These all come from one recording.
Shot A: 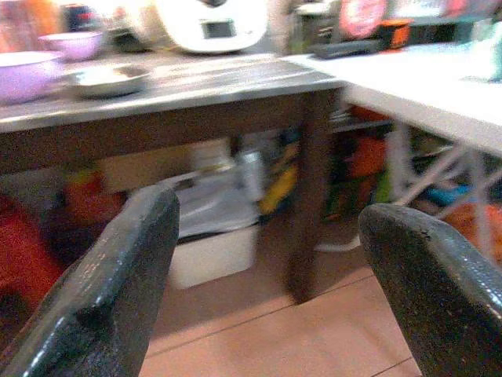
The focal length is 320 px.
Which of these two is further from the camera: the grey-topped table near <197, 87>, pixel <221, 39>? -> pixel <221, 39>
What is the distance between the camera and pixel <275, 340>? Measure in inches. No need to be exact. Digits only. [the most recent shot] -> 36
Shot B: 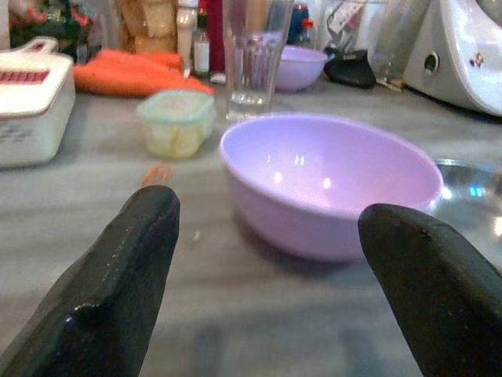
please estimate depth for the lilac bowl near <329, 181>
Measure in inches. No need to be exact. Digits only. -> 10
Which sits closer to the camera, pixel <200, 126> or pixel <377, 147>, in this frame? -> pixel <377, 147>
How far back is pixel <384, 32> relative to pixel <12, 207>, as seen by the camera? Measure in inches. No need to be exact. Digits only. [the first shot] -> 6
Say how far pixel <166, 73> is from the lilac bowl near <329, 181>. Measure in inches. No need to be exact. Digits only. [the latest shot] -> 13
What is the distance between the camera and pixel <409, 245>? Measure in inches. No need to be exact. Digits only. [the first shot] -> 3
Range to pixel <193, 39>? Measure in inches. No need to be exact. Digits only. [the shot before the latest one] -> 34
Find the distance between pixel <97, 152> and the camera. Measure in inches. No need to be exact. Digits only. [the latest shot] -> 12
